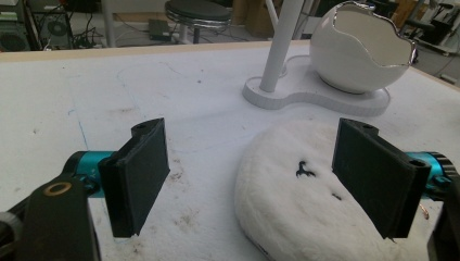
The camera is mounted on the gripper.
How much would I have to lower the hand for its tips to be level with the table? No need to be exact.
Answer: About 80 mm
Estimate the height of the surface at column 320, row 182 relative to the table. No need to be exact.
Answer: About 22 mm
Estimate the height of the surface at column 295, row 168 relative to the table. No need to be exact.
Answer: About 21 mm
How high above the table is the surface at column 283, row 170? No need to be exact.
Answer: About 22 mm
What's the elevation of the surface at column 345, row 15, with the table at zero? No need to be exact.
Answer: About 102 mm
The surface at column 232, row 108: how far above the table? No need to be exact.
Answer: About 0 mm
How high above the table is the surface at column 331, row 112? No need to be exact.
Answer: About 0 mm
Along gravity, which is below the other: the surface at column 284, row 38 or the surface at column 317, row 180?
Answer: The surface at column 317, row 180
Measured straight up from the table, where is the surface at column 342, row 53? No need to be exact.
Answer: About 70 mm
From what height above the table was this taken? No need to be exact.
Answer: About 154 mm
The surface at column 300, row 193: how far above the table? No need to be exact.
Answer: About 23 mm
